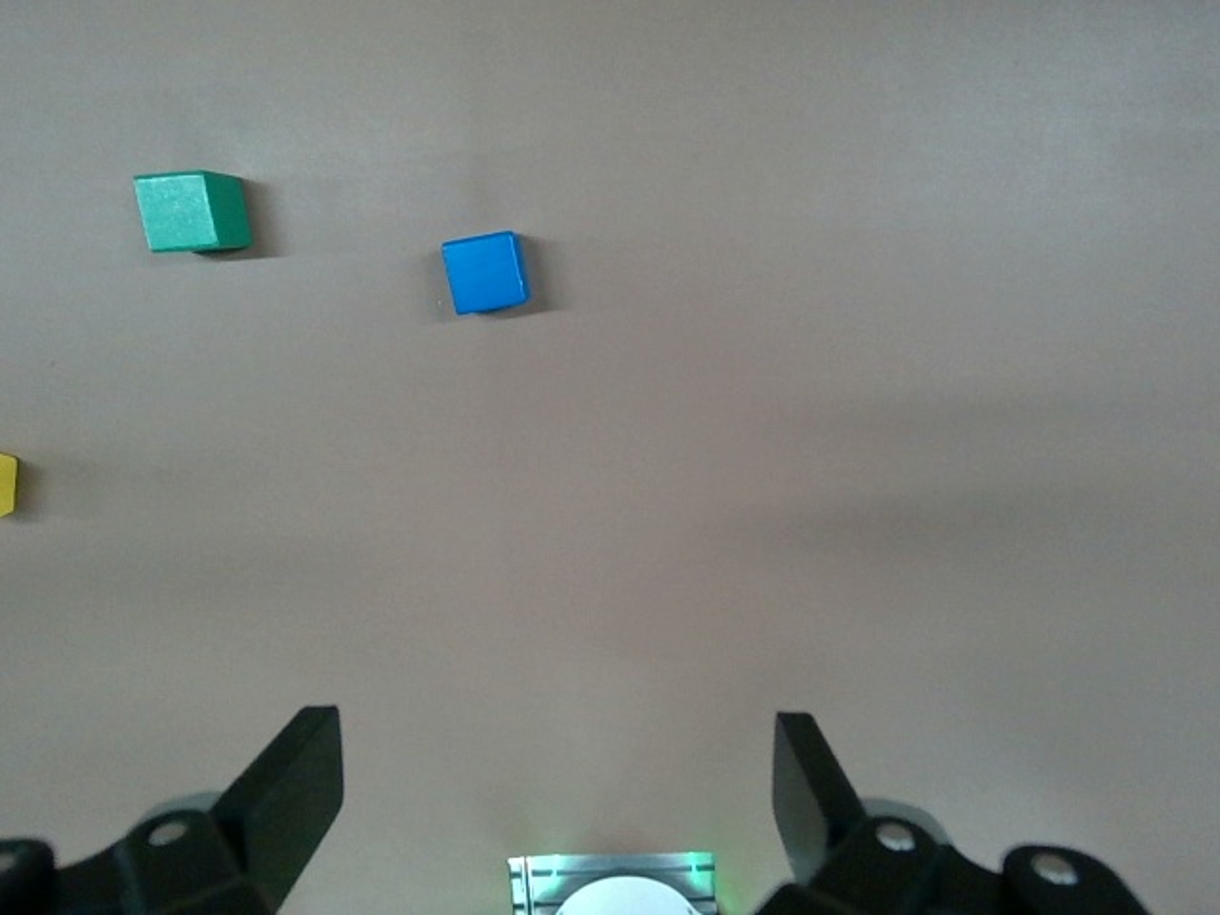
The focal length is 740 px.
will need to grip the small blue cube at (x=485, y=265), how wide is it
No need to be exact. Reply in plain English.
5 centimetres wide.
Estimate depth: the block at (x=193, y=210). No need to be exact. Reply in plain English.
The camera is 49 centimetres from the block at (x=193, y=210).
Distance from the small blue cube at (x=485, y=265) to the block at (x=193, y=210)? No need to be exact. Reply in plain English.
About 20 centimetres.
